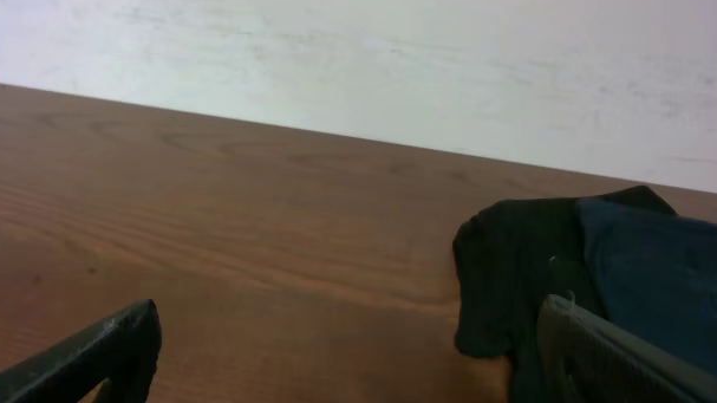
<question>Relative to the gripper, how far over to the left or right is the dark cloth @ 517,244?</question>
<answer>right: 154 mm</answer>
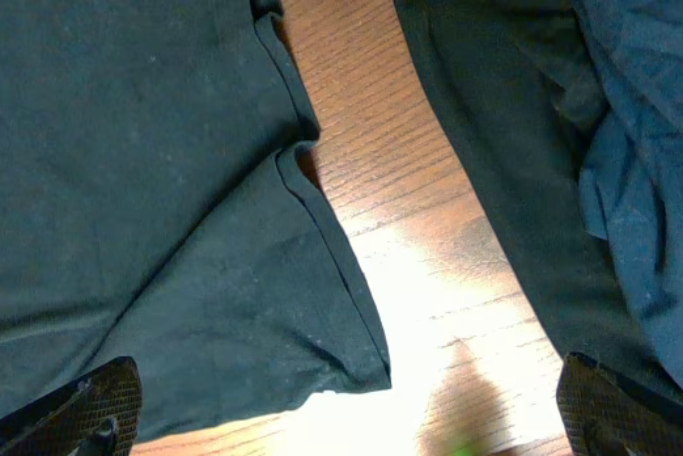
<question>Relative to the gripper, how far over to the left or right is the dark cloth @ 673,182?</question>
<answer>right: 144 mm</answer>
